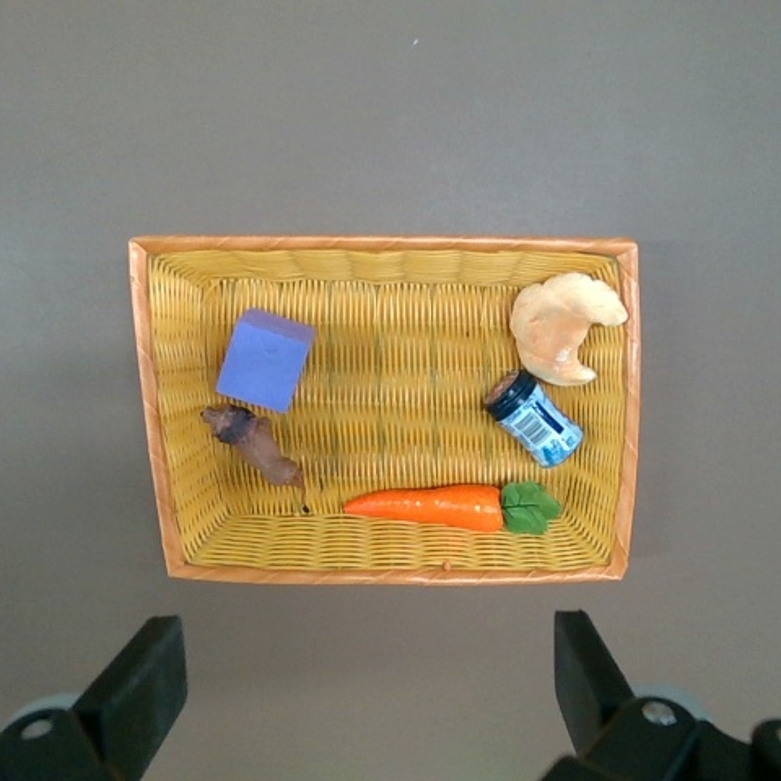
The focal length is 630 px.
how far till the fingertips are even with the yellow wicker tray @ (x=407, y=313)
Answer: 400 mm
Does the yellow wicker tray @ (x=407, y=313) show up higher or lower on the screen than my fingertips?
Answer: higher
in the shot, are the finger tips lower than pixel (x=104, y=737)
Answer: no
